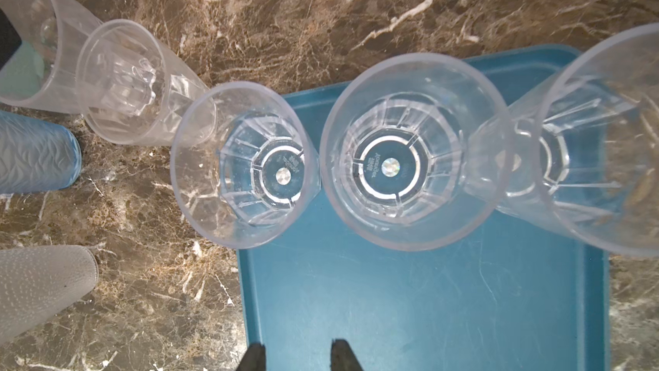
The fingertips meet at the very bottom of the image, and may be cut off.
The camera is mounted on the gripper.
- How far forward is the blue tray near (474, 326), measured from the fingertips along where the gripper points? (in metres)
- 0.082 m.
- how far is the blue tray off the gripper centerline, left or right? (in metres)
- 0.138 m to the right.
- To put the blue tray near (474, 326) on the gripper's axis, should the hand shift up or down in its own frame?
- Down.
